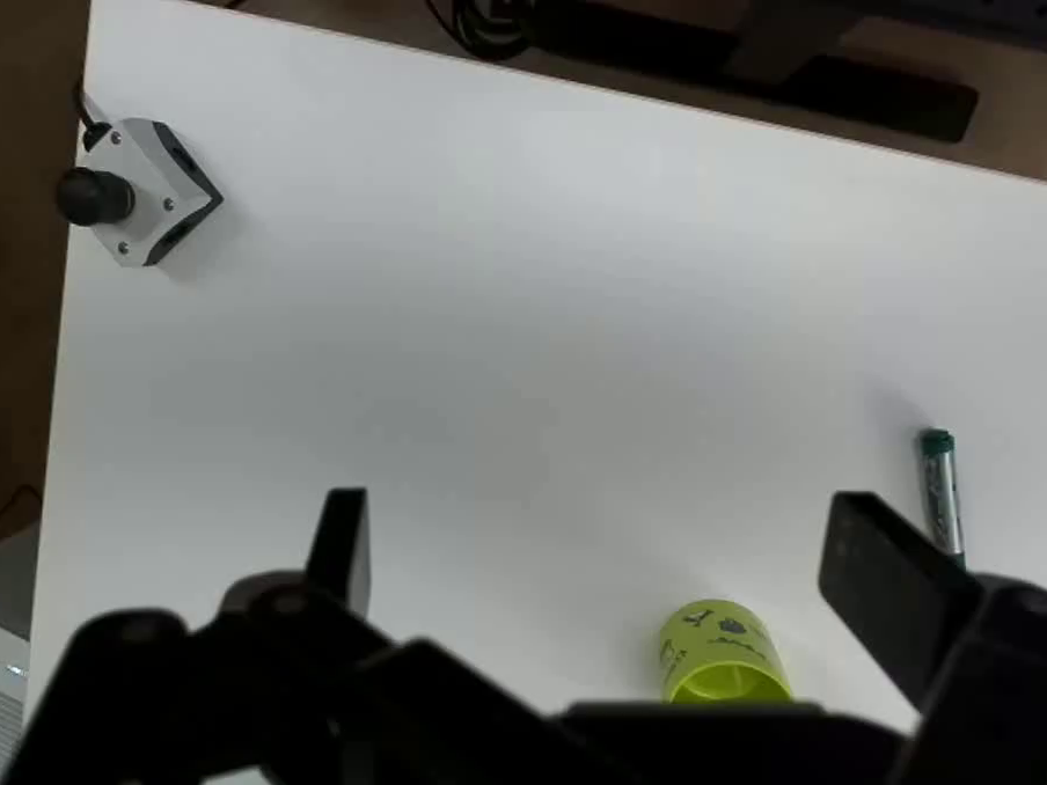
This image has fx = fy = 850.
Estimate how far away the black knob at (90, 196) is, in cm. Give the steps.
Real size ≈ 5.2 cm
Opposite edges: (56, 196), (136, 196)
Size in the image = 136 − 56 = 80 px
Depth = focal length × real size ÷ size in the image = 850 × 5.2 ÷ 80 = 55.2 cm
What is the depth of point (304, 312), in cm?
65.6
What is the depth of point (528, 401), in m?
0.64
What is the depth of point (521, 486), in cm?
65.5
